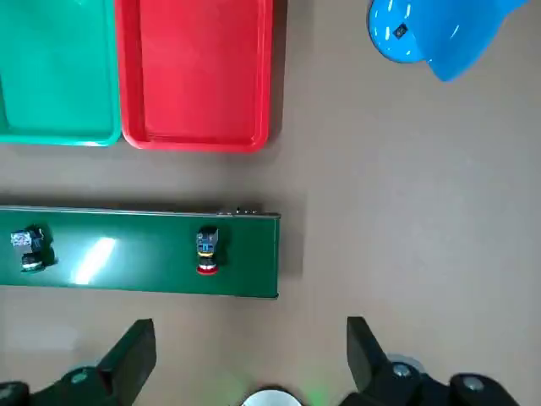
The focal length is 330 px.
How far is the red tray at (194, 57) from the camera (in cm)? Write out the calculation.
Physical span ≈ 26.0 cm
Opposite edges: (119, 76), (270, 76)
Span in the image = 270 − 119 = 151 px
Depth = focal length × physical span ÷ span in the image = 330 × 26.0 ÷ 151 = 56.8 cm
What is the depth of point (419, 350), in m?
0.695
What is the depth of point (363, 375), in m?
0.112
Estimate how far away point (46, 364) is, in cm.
73.6
